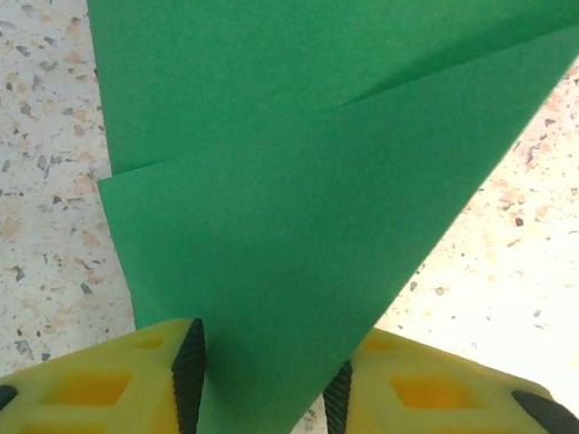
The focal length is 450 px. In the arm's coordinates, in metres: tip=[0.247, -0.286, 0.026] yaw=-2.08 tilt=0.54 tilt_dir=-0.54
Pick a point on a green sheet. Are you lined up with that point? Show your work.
Green sheet: pixel (321, 67)
Going straight down, the gripper lands at: (261, 342)
Offset right in the picture ≈ 0.012 m
Offset up in the picture ≈ 0.057 m
Picture right, in the arm's axes = (cos(yaw), sin(yaw)) = (cos(-2.08), sin(-2.08)) = (-0.487, -0.873)
Picture up, in the arm's axes = (-sin(yaw), cos(yaw)) = (0.873, -0.487)
Move = offset right · picture right + offset up · picture up = 0.012 · (-0.487, -0.873) + 0.057 · (0.873, -0.487) = (0.044, -0.038) m
Target = tip + move = (0.247, -0.286) + (0.044, -0.038) = (0.291, -0.324) m
Length of the move = √(0.044² + (-0.038)²) = 0.058 m
Lined up (within 0.02 m)? 0.058 ≥ 0.02, so no
